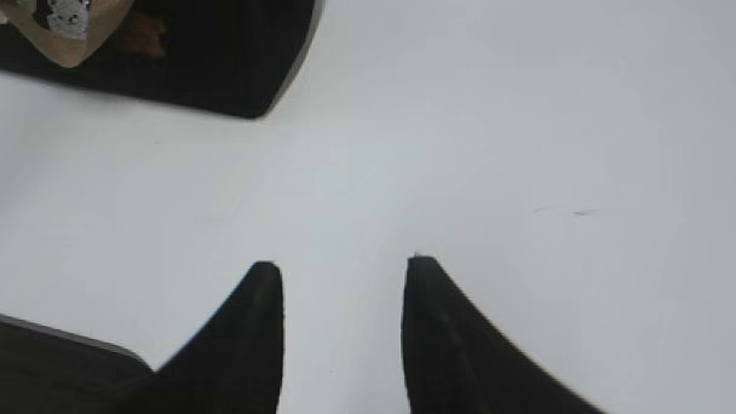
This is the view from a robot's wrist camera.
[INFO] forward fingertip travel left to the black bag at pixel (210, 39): 306mm.
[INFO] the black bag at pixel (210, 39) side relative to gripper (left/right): Left.
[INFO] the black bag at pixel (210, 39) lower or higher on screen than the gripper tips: Higher.
